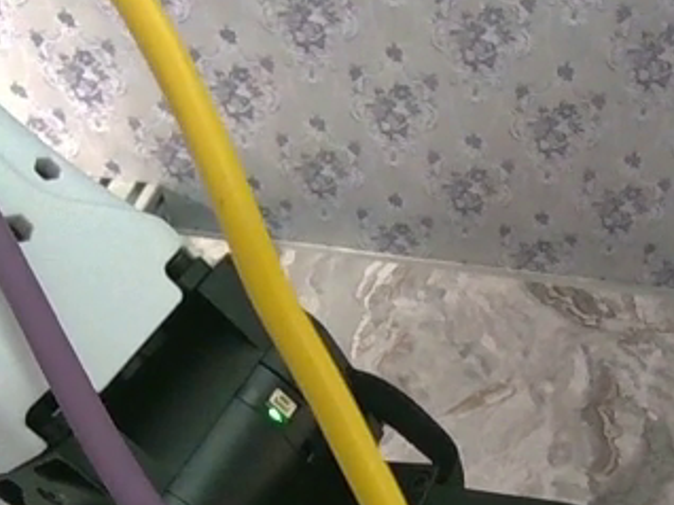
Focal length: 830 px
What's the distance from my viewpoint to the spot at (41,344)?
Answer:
6.9 in
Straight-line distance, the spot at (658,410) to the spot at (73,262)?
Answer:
16.8 in
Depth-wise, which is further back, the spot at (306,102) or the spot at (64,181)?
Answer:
the spot at (306,102)
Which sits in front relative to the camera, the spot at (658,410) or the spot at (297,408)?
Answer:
the spot at (297,408)
